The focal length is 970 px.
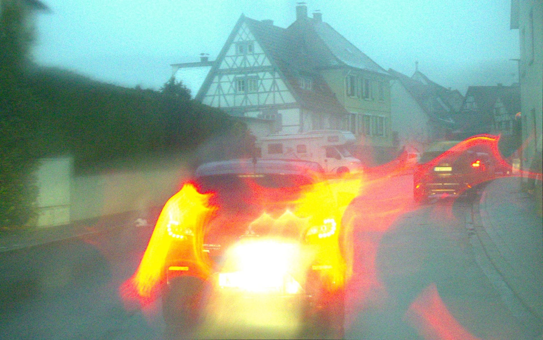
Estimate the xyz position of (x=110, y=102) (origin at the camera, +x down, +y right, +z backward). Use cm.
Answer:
(-147, -371, -2262)

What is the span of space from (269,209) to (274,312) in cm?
81

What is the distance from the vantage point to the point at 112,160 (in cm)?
2321

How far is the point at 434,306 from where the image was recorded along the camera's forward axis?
9.70m

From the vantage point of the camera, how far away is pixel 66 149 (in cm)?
2060

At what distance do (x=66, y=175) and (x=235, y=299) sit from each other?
42.9 feet

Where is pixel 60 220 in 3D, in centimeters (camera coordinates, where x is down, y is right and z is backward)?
(108, -427, -1978)

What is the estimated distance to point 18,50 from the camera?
18.6m

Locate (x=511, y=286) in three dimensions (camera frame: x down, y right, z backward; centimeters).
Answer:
(137, 279, -1115)

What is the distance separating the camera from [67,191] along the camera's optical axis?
2013 cm

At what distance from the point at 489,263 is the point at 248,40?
52.9 metres

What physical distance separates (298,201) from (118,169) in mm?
16636

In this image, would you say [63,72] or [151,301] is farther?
[63,72]

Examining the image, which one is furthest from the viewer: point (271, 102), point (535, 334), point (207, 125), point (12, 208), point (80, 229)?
point (271, 102)

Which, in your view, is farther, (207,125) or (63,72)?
(207,125)

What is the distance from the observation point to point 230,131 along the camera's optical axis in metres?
33.0

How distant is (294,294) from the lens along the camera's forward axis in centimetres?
769

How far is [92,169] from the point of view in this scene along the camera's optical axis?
2313 cm

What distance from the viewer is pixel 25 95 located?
709 inches

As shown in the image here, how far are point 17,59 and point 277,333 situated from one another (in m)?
12.2

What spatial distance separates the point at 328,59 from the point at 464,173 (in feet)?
142

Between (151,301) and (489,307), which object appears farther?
(489,307)

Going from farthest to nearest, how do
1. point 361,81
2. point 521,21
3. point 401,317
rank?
point 361,81 → point 521,21 → point 401,317
